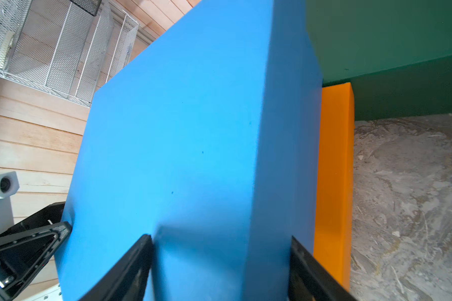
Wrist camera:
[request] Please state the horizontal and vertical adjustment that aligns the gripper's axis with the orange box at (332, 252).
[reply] 8.9 cm right, then 4.1 cm down
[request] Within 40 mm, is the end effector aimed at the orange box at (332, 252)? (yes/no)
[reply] no
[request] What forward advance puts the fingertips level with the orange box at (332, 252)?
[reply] about 2.4 cm
